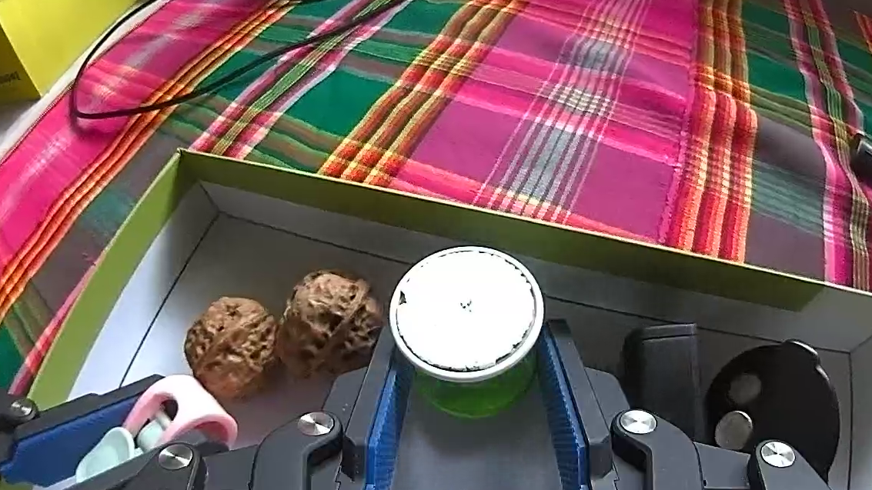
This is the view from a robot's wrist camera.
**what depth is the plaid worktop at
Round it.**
The plaid worktop appears at a camera distance of 21 centimetres.

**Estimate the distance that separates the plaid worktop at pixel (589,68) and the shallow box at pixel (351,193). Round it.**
The distance separating the plaid worktop and the shallow box is roughly 14 centimetres.

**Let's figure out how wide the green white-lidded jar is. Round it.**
A gripper closing on the green white-lidded jar needs an opening of about 3 centimetres.

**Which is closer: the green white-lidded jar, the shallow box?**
When the green white-lidded jar and the shallow box are compared by distance to the camera, the closer is the green white-lidded jar.

